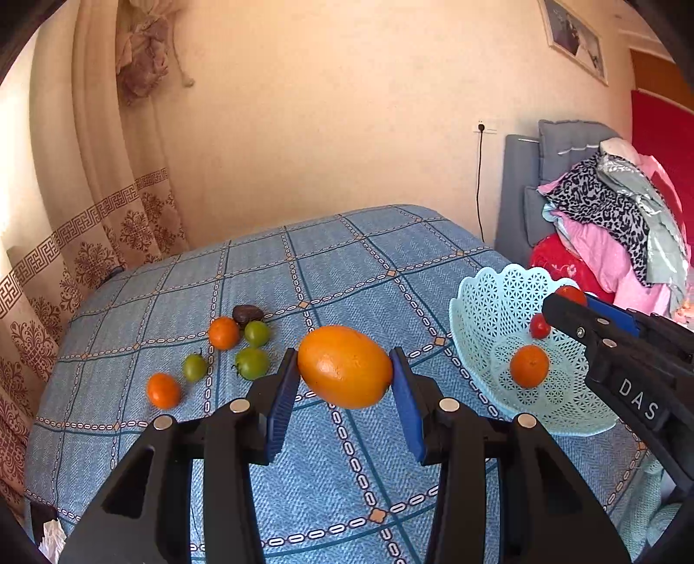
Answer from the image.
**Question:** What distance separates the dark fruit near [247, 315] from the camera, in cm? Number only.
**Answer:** 29.8

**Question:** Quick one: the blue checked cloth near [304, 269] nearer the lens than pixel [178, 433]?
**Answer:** no

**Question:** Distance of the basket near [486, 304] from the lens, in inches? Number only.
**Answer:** 10.4

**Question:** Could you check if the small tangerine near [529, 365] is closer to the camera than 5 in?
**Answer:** no

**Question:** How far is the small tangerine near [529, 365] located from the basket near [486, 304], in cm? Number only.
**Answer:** 9.4

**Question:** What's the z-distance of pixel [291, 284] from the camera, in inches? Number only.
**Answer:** 14.8

